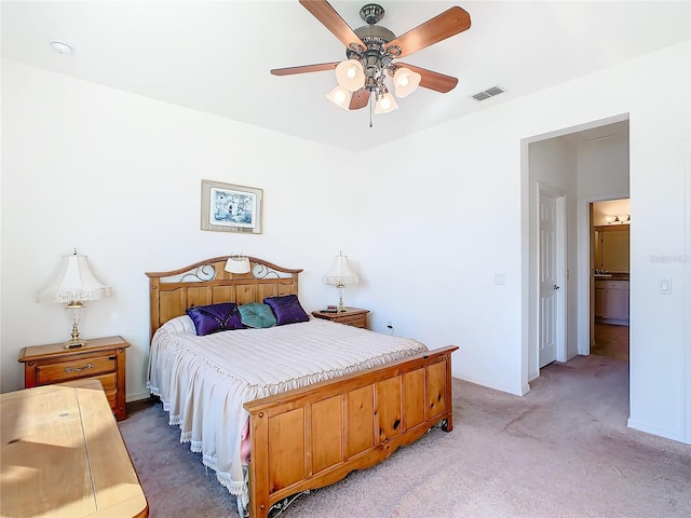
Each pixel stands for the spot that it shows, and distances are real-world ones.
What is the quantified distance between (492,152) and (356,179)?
6.78 feet

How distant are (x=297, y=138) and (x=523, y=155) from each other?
2625 millimetres

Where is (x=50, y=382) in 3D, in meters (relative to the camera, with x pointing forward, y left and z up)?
(2.62, 2.17, -0.91)

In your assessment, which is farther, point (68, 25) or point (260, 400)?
point (68, 25)

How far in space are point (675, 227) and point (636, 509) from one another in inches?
75.5

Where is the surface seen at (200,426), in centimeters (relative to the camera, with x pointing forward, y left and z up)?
(217, 89, -103)

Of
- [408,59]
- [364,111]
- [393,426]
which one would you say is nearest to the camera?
[393,426]

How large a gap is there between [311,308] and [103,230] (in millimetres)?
2474

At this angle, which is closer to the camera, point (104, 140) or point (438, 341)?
point (104, 140)

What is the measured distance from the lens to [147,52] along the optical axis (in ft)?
8.70

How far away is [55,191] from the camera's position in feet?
9.78

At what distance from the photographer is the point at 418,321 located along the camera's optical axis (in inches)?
173

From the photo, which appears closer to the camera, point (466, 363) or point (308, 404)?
point (308, 404)

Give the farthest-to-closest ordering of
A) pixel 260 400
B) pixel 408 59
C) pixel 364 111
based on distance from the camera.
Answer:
pixel 364 111 → pixel 408 59 → pixel 260 400

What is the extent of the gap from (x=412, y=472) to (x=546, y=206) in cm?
369

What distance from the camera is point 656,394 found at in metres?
2.67

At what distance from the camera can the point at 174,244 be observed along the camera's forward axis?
3.58 meters

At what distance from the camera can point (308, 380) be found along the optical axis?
6.75ft

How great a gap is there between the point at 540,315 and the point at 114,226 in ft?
15.2

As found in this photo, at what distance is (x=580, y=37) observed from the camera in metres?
2.46

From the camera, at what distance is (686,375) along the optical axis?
2543 millimetres

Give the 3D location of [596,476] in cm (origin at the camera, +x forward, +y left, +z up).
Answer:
(215, -152, -132)

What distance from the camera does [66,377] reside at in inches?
105
